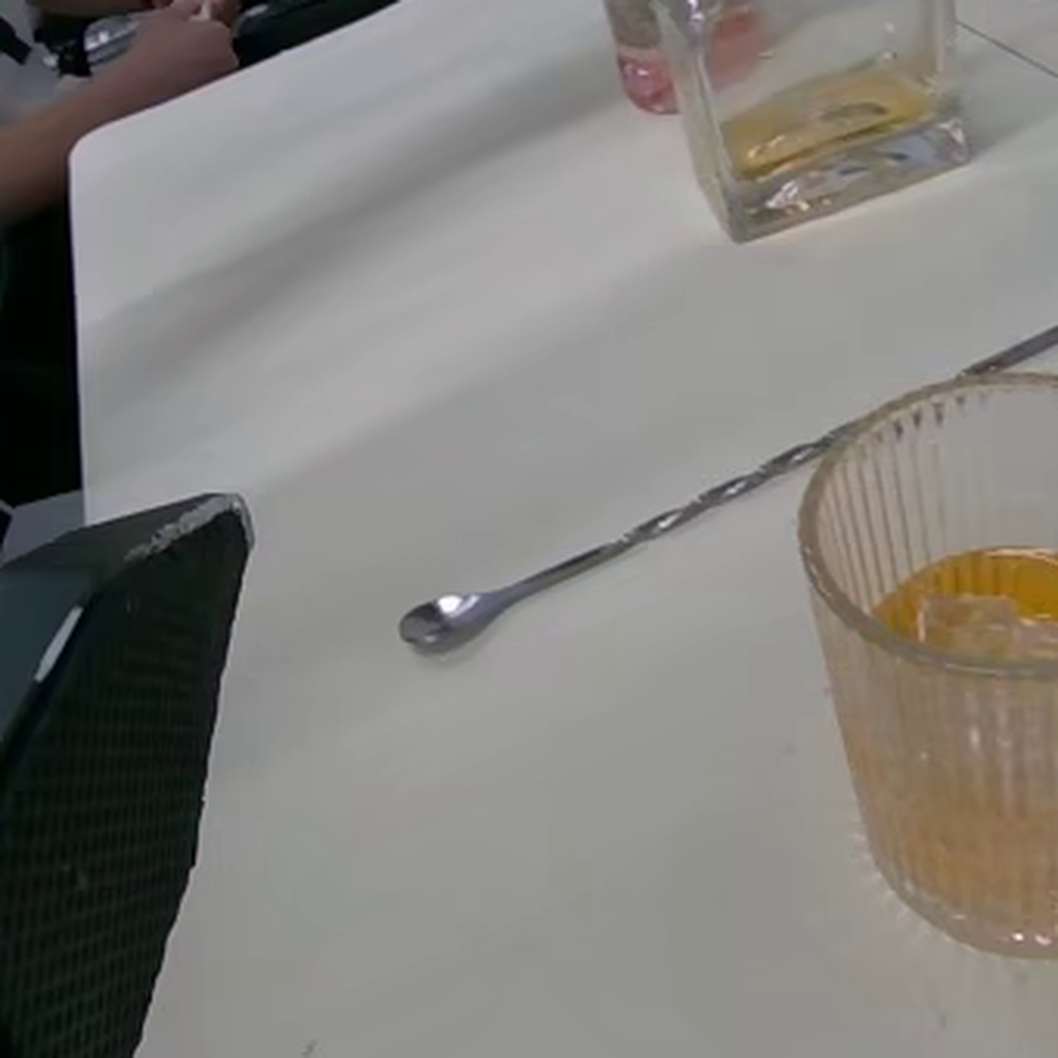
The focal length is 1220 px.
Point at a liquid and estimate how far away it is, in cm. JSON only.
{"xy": [1016, 814], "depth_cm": 20.0}
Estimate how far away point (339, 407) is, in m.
0.420
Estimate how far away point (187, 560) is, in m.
0.090
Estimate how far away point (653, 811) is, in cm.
27.6
